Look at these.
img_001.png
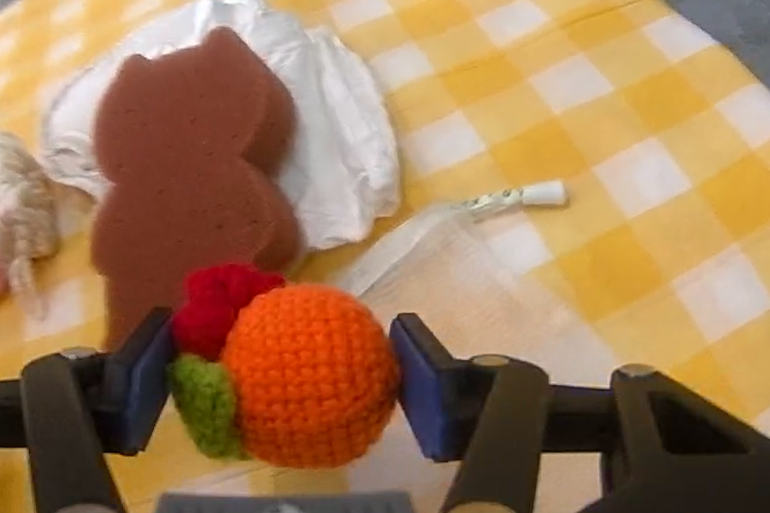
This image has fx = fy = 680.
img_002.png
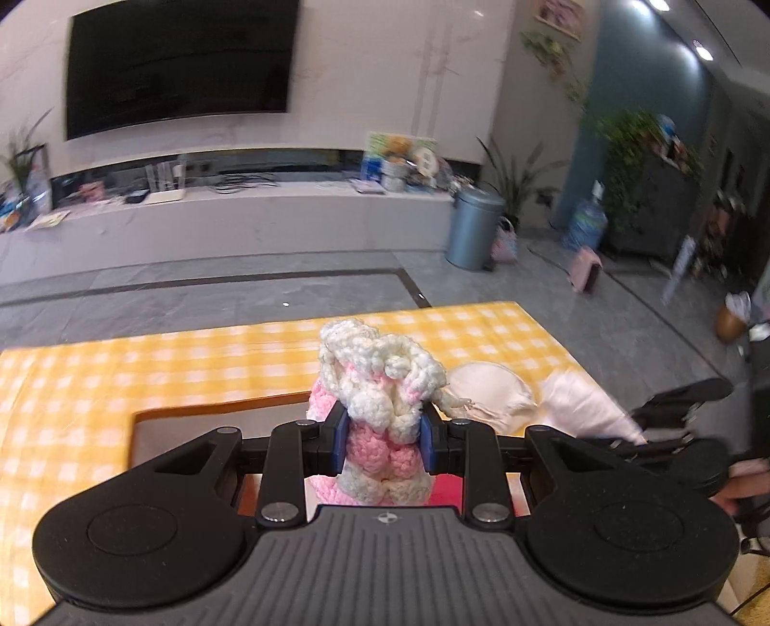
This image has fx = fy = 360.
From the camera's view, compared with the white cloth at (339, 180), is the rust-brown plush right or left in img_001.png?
left
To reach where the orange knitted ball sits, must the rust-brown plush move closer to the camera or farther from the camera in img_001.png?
closer
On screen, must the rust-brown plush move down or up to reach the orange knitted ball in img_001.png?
down
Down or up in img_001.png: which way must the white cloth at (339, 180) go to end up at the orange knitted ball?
down
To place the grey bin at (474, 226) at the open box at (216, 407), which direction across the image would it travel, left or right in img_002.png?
left
